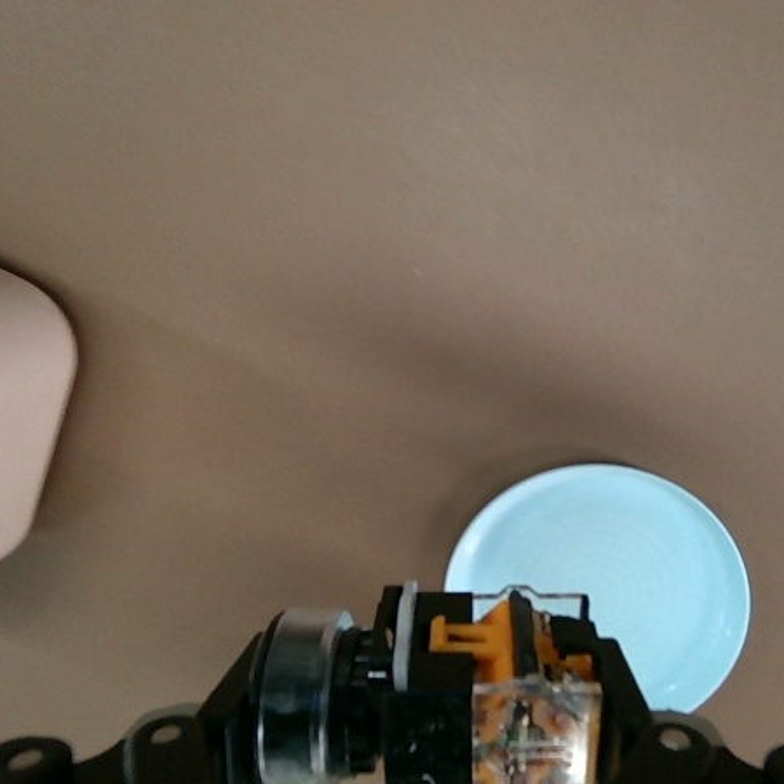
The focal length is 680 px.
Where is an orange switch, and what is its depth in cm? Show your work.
Location: (490, 697)
Edges: (475, 724), (600, 686)
Size in the image = sqrt((600 - 475)^2 + (724 - 686)^2) = 131 px
Physical size: about 2.4 cm
Distance from the camera = focal length * physical size / size in the image = 680 * 2.4 / 131 = 12.5 cm
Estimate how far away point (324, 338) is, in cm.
40.6
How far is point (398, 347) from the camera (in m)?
0.403
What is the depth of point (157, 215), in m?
0.396
